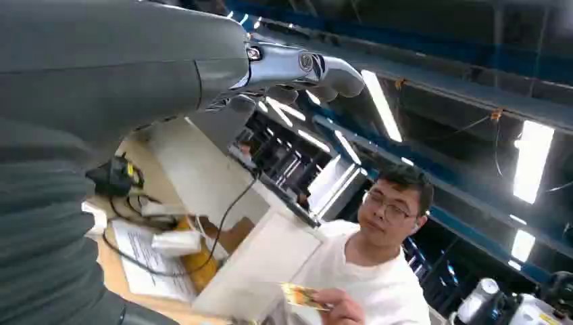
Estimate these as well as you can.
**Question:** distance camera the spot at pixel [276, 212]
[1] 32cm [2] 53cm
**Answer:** [2] 53cm

